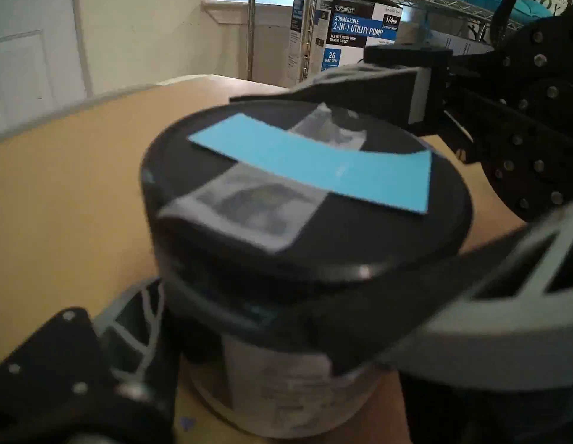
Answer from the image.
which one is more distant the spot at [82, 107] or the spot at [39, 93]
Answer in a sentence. Out of the spot at [82, 107] and the spot at [39, 93], the one further from the camera is the spot at [39, 93].
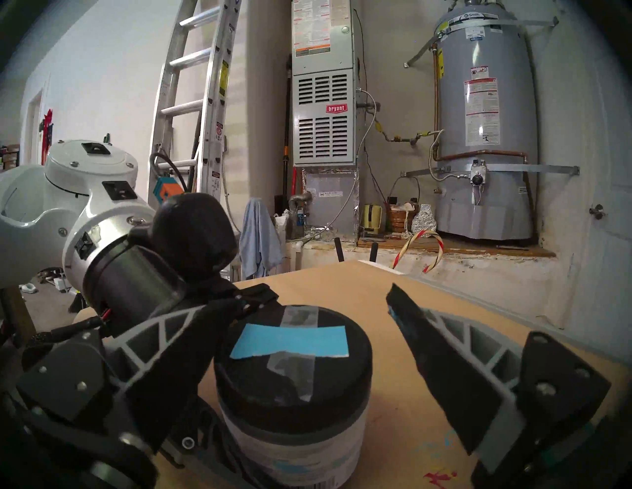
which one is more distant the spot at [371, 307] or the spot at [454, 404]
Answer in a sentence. Out of the spot at [371, 307] and the spot at [454, 404], the one further from the camera is the spot at [371, 307].
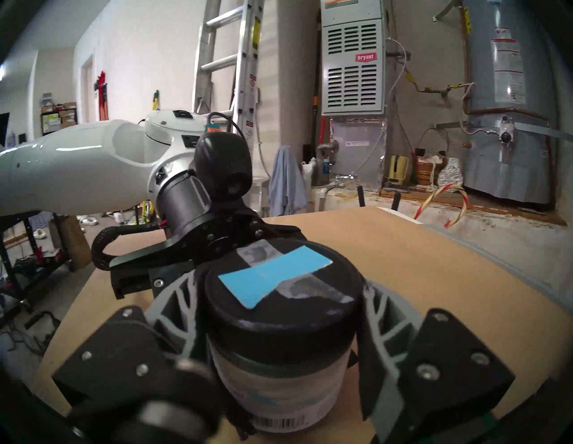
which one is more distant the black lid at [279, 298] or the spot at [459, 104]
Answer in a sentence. Out of the black lid at [279, 298] and the spot at [459, 104], the one further from the camera is the spot at [459, 104].
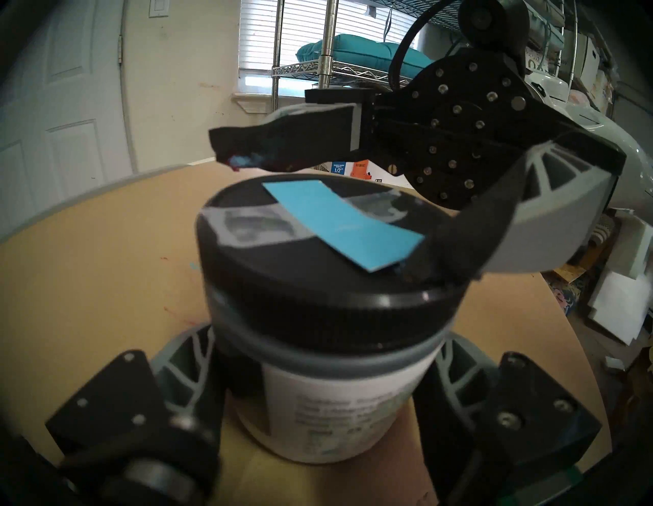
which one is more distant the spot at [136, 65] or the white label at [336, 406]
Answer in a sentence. Out of the spot at [136, 65] and the white label at [336, 406], the one further from the camera is the spot at [136, 65].
